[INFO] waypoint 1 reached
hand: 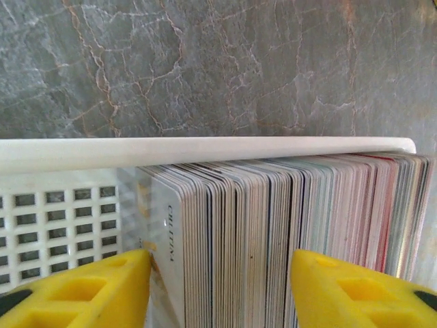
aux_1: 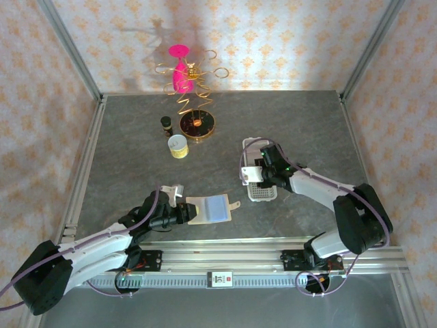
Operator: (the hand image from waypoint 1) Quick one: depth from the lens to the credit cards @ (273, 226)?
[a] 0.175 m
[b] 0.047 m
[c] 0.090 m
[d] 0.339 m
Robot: [c] 0.090 m
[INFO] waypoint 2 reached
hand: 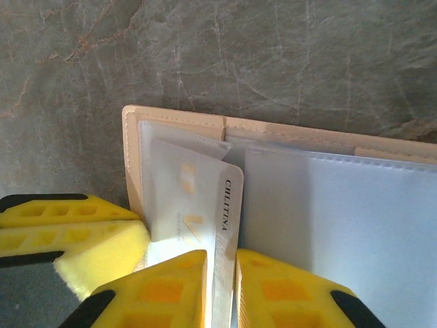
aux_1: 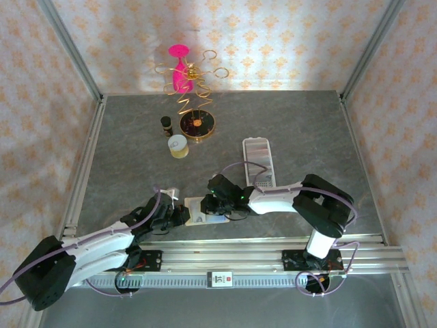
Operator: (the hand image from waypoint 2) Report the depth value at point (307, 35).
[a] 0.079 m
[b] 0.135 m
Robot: [a] 0.079 m
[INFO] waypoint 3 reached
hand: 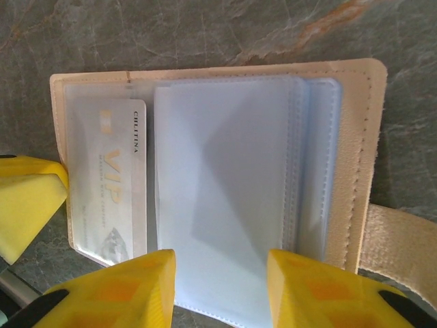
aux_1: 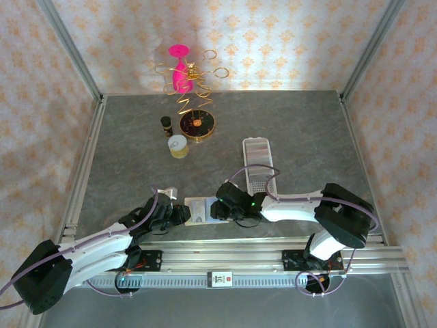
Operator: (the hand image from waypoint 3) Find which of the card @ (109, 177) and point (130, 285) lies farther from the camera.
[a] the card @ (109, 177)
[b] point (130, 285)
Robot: [a] the card @ (109, 177)
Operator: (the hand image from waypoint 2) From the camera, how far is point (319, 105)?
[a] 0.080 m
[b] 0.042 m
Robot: [a] 0.080 m
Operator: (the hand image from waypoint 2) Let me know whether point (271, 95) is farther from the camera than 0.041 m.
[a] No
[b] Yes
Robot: [b] Yes
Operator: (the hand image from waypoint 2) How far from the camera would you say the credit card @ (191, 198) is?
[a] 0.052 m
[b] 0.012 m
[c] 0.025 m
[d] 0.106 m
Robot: [d] 0.106 m
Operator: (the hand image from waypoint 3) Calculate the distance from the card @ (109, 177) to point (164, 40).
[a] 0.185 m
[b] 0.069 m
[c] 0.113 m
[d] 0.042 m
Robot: [b] 0.069 m
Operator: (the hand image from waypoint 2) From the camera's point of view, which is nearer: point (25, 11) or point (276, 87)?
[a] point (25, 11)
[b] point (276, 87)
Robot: [b] point (276, 87)
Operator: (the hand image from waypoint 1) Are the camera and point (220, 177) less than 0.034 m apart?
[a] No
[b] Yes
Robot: [a] No
